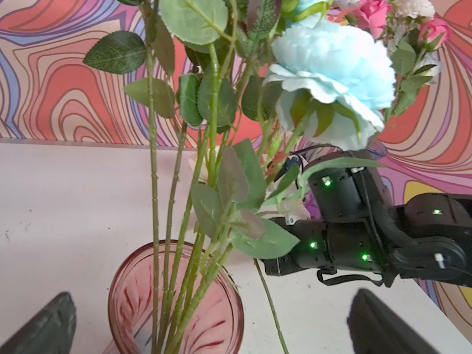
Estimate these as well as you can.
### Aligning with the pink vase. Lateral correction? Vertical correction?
0.1 inches to the right and 5.2 inches down.

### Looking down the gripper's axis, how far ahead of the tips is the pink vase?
2.9 inches.

